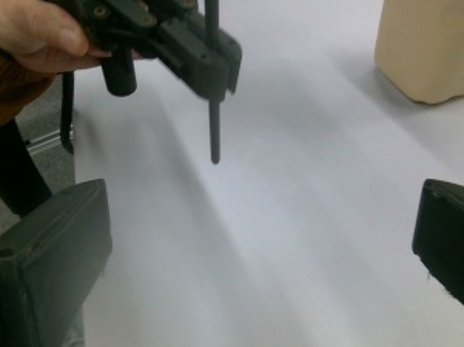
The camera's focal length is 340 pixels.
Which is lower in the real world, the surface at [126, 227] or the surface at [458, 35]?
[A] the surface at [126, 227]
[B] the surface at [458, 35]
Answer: A
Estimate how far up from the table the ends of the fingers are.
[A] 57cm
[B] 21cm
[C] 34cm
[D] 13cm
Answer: D
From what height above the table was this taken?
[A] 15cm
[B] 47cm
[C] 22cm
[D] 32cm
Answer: C
